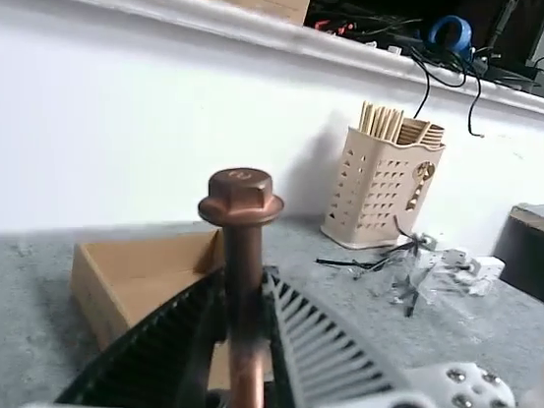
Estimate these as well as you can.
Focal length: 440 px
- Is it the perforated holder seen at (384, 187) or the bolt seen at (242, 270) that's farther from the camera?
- the perforated holder
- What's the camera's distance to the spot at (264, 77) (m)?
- 0.573 m
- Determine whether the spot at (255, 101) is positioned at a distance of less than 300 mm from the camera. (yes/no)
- no
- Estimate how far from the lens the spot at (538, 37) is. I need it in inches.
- 52.5 in
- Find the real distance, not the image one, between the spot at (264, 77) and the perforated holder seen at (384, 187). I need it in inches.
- 9.4 in
